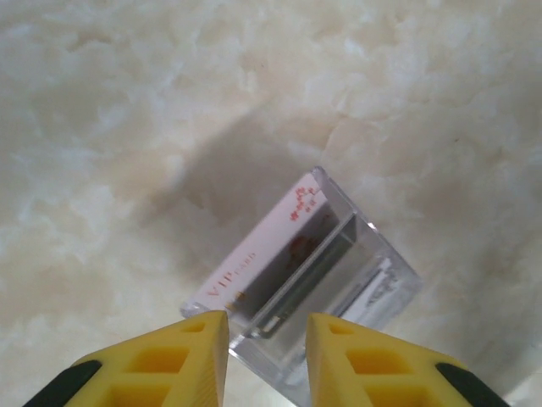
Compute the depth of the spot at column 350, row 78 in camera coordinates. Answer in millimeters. 242 mm or so.
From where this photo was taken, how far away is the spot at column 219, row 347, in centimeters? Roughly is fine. 8 cm from the camera.
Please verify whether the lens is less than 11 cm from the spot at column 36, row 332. no
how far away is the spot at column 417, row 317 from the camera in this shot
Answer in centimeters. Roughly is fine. Approximately 25 cm.
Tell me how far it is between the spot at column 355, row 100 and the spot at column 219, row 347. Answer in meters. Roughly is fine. It comes to 0.21 m.
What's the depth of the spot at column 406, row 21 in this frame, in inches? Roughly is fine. I'd say 10 in.
